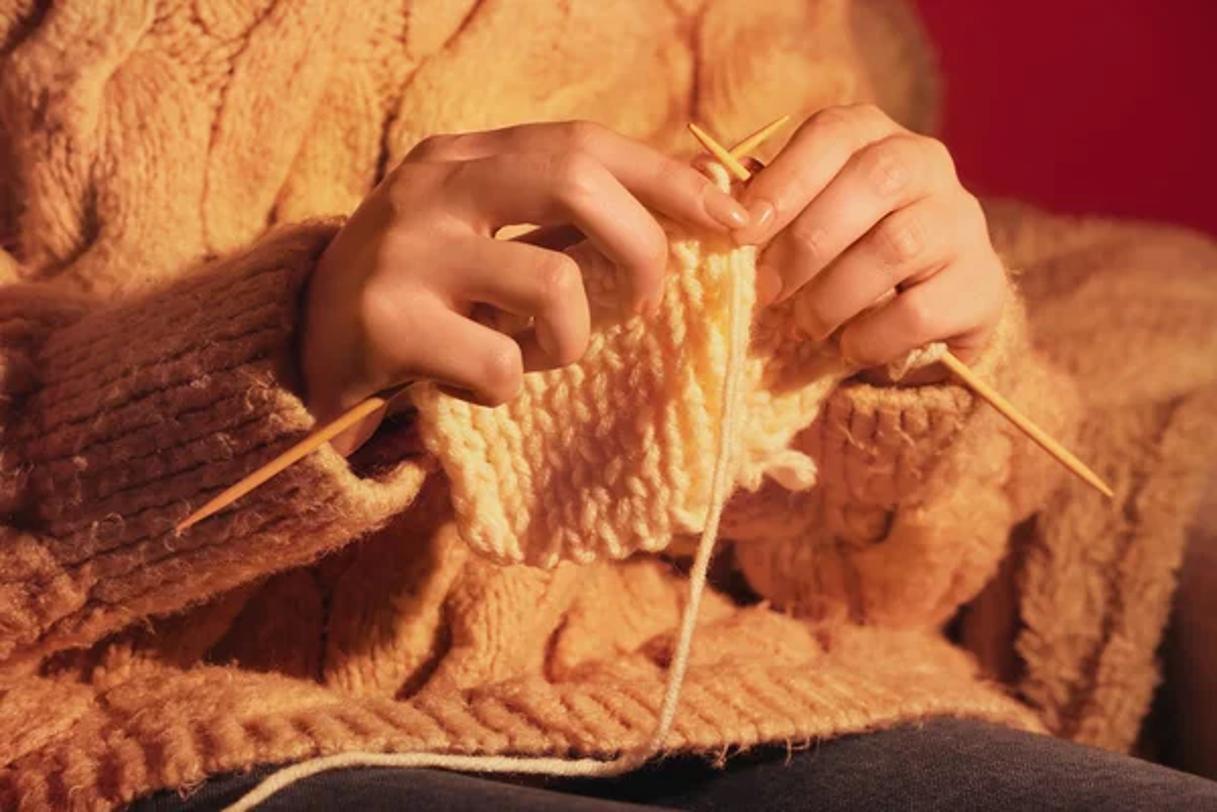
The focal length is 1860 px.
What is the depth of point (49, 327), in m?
0.596
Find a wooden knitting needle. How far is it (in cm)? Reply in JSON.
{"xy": [946, 358], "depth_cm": 56.6}
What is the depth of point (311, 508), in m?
0.530
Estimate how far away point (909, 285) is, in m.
0.562
